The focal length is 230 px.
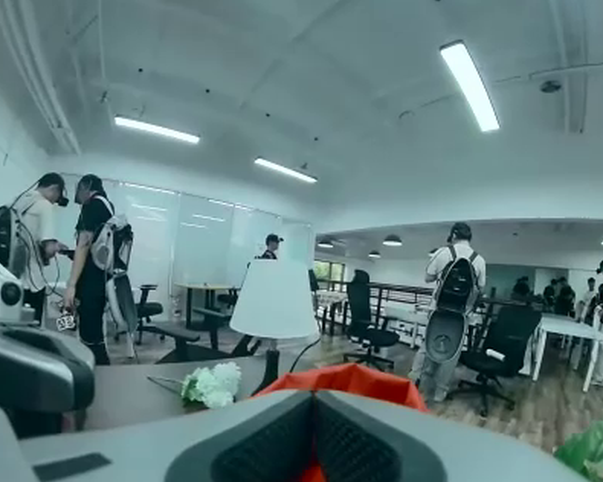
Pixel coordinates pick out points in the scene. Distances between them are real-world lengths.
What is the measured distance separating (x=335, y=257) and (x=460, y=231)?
3.702 meters

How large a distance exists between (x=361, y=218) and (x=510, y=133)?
3102 mm

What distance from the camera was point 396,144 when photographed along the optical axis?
398.5cm

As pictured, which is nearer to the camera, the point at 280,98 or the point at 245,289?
the point at 245,289

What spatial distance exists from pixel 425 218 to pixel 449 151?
124.1 cm

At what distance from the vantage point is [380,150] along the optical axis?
168.86 inches

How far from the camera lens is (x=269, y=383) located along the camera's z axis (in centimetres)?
51.9

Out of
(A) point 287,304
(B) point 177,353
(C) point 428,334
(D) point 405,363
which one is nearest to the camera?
(A) point 287,304

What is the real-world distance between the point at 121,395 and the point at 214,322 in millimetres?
1245

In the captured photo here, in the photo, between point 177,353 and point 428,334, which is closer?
point 177,353

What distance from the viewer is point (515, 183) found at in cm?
255.8

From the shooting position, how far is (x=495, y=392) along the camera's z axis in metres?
1.442

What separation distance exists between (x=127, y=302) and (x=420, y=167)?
454.9 cm

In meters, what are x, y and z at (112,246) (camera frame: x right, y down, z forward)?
(-1.371, -0.007, 1.430)

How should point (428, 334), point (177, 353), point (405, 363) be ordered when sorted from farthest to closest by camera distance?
point (405, 363)
point (428, 334)
point (177, 353)

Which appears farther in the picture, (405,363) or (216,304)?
(216,304)

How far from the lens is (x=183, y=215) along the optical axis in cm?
414.6

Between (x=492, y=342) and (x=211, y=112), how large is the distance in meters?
5.140

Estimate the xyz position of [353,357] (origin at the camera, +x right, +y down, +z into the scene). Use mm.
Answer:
(622, 1404, 2488)

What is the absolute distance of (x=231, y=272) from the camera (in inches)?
174.08

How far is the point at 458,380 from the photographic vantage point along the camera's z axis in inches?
74.97

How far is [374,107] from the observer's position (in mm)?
3245

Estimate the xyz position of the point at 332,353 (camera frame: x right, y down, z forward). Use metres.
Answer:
(0.403, 1.509, 2.829)
